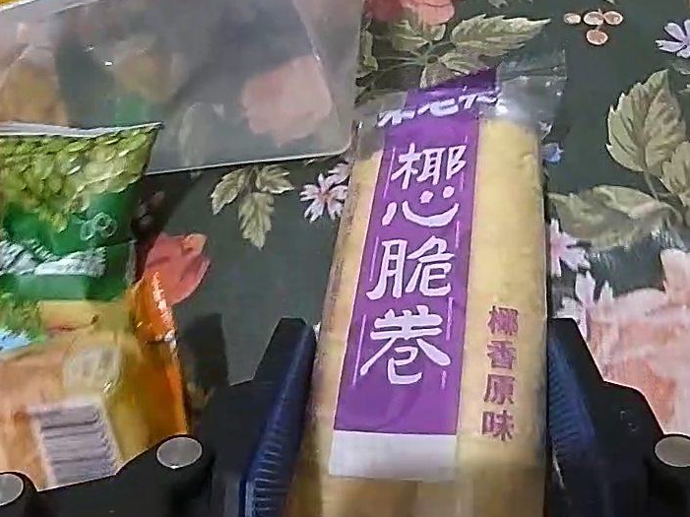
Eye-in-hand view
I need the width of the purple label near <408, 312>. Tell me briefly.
That'd be about 0.8 inches.
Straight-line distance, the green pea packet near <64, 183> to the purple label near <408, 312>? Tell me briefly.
Roughly 4.1 inches in a straight line.
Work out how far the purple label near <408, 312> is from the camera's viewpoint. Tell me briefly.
The depth is 4.2 inches.
